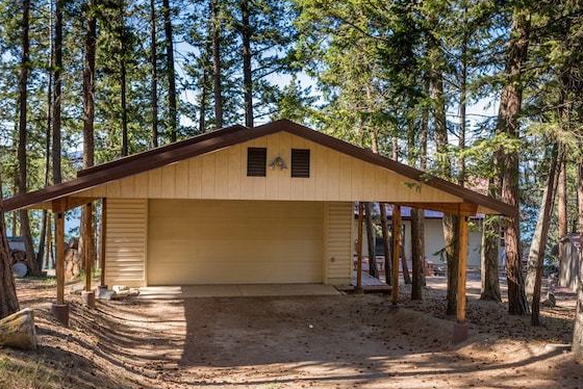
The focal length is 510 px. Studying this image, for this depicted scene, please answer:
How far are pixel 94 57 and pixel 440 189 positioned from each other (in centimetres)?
1214

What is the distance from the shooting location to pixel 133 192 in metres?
8.56

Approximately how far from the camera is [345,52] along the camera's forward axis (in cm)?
1444

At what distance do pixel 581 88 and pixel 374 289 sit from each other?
23.7 ft

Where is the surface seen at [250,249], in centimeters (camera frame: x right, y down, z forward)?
(-114, 153, 1436)

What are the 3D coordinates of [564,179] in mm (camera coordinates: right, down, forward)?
(11073, -610, 20475)

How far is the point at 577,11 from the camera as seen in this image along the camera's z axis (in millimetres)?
8231

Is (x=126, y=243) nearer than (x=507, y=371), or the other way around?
(x=507, y=371)

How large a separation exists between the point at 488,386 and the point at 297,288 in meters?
7.56

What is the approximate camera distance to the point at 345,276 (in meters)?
14.5

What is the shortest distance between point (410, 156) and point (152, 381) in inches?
367

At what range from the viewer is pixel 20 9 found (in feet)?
55.4

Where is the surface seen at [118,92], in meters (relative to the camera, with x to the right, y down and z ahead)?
(-7.01, -4.15, 20.92)

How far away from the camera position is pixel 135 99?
21929mm

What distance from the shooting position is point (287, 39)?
61.1ft

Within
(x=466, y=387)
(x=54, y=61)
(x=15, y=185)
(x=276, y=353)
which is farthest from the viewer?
(x=15, y=185)

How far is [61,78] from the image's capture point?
1599 centimetres

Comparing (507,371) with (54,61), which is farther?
(54,61)

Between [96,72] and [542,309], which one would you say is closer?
[542,309]

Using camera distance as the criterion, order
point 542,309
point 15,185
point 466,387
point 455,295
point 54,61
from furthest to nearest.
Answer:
point 15,185 > point 54,61 > point 542,309 > point 455,295 > point 466,387

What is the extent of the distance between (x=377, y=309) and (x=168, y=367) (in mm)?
5637

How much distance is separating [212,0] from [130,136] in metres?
8.19

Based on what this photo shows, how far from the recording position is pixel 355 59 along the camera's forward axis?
14010mm
